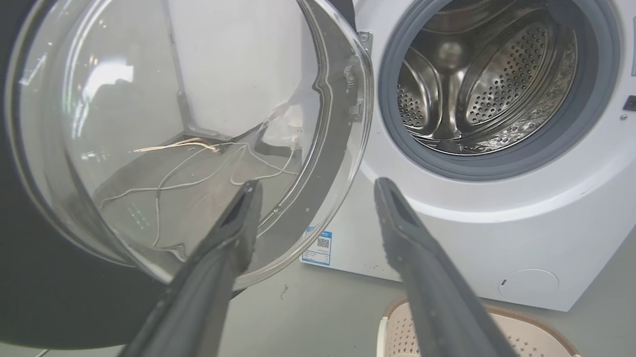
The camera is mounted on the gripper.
The spot at pixel (618, 227) lies at roughly 47.1 cm from the camera.
Of the spot at pixel (580, 344) and the spot at pixel (506, 320), the one sitting further away is the spot at pixel (580, 344).
In the depth comparison of the spot at pixel (605, 52) and the spot at pixel (554, 242), the closer one is the spot at pixel (605, 52).
The depth at the spot at pixel (470, 136) is 84.2 cm.
The camera is separated from the spot at pixel (465, 170) by 50.8 cm.
The spot at pixel (618, 227) lies at a distance from the spot at pixel (605, 52) of about 31.0 cm.
